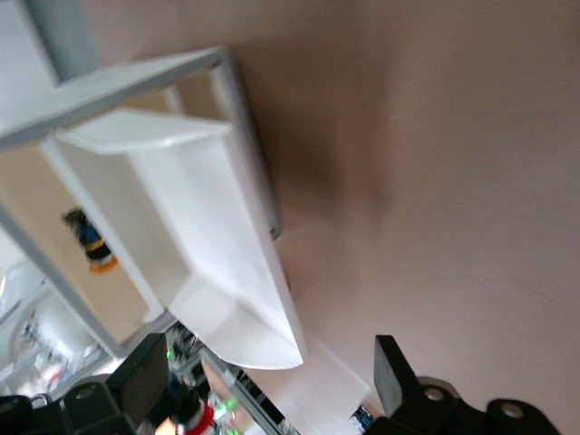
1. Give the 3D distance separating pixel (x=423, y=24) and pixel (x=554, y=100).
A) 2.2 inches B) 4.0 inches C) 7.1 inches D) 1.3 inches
B
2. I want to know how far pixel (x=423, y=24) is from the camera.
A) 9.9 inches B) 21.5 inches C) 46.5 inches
A
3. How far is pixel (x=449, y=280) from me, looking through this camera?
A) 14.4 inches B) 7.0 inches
A
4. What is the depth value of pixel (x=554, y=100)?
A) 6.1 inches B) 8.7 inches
B
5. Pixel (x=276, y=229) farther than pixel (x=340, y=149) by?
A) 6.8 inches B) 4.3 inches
A
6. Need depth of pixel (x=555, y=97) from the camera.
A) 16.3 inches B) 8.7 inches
B
